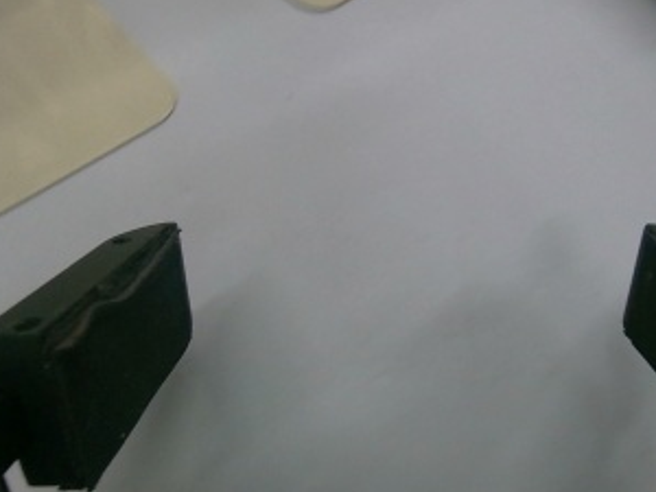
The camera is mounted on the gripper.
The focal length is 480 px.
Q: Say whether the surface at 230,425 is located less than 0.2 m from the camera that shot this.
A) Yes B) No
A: A
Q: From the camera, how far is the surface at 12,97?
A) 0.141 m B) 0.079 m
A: A
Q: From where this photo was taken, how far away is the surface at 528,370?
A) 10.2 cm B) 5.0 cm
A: A
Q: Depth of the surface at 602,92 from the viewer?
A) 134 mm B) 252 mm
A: A
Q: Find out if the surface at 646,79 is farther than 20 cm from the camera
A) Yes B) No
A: B
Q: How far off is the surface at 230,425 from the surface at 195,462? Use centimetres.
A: 0.9 cm.
